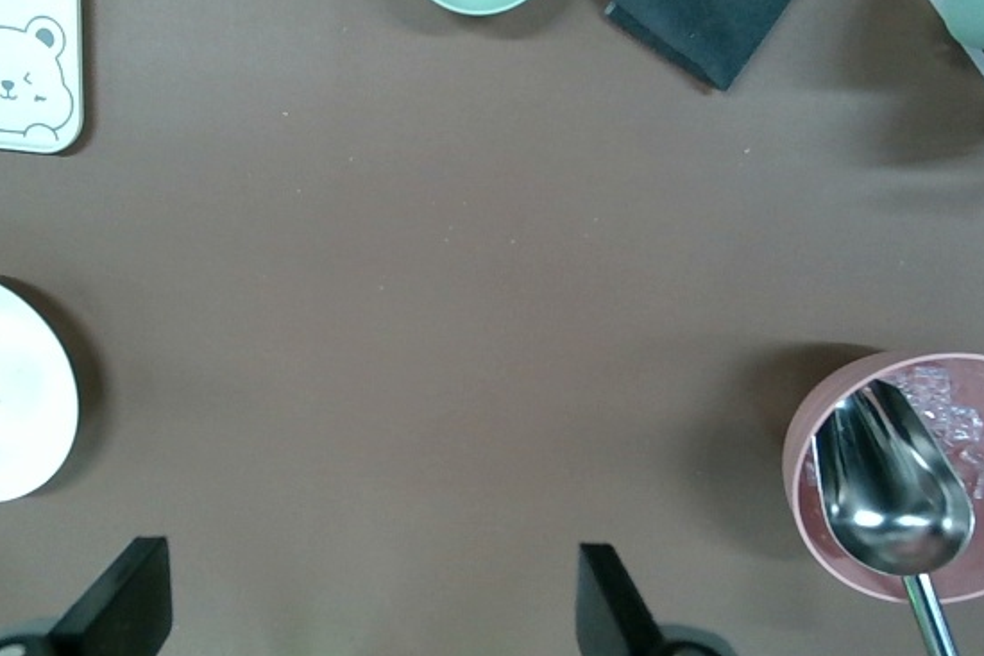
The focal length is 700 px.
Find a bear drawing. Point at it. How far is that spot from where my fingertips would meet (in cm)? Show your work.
Where the fingertips would meet: at (379, 558), depth ≈ 16.4 cm
Bear drawing: at (4, 84), depth ≈ 58.8 cm
Ahead = object depth - fingertip depth = 58.8 - 16.4 = 42.4 cm
Right of the fingertips ≈ -35.0 cm
Down from the fingertips ≈ -25.0 cm
Straight-line distance = √(ahead² + right² + down²) = √(42.4² + (-35.0)² + (-25.0)²) = 60.4 cm
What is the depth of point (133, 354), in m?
0.638
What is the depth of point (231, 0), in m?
0.557
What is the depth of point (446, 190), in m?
0.575
